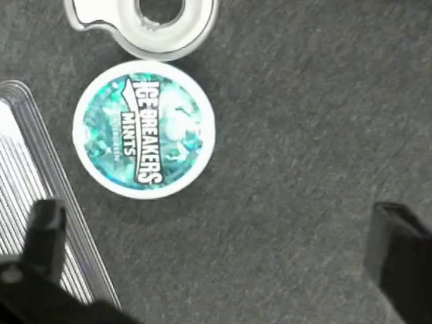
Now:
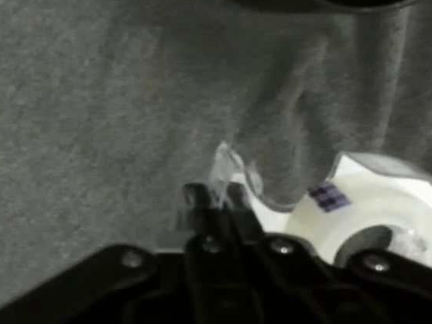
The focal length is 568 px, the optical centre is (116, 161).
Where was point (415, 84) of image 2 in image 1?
out of view
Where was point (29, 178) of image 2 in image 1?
hidden
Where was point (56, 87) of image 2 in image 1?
[416, 178]
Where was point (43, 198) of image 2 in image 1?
hidden
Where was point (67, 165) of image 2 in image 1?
out of view
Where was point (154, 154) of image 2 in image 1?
out of view
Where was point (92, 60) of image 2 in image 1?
out of view
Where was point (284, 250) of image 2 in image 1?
on the gripper
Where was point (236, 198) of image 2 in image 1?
on the gripper
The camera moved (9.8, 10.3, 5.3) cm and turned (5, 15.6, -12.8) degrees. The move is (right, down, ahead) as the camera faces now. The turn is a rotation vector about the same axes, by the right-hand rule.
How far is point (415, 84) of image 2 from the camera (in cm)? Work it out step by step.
In image 1: out of view, so can't triangulate
Depth: about 30.0 cm
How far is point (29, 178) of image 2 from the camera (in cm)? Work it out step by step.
In image 1: hidden, so can't triangulate
Depth: about 30.2 cm
